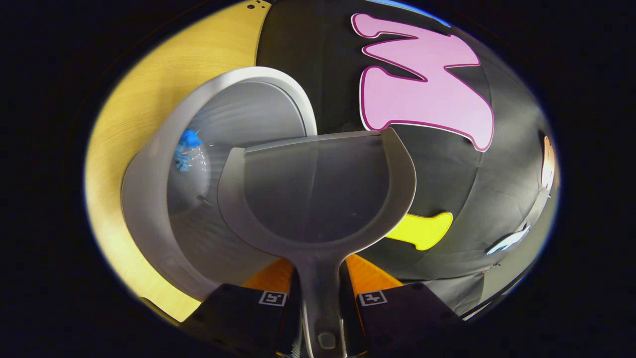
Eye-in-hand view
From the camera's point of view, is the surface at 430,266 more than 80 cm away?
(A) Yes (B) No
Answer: B
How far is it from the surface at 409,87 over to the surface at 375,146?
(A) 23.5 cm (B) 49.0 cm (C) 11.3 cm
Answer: A
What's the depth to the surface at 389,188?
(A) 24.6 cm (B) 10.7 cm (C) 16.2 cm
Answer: C
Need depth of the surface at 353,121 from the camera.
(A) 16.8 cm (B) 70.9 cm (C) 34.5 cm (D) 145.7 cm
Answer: C
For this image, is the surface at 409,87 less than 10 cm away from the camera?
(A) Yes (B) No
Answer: B
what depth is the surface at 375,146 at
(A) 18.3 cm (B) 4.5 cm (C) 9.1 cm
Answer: A
